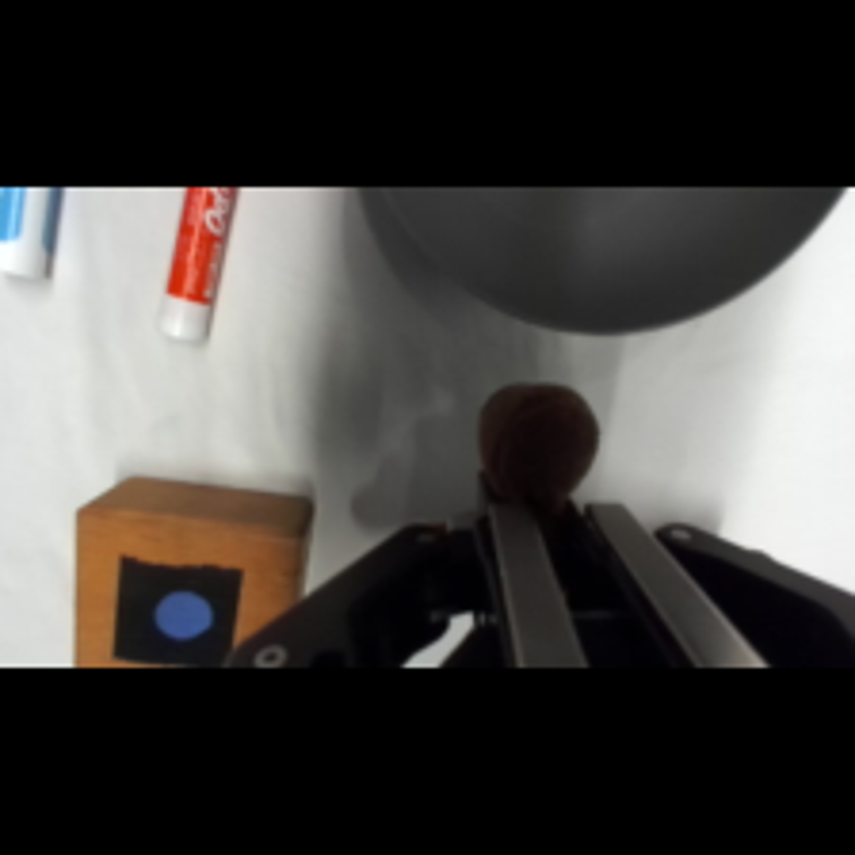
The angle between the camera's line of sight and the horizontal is 76°.
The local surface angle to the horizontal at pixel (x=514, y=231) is 29°.
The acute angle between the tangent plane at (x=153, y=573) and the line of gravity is 89°.
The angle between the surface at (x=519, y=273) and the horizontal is 54°.
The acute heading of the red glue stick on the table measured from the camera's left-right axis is 74°.
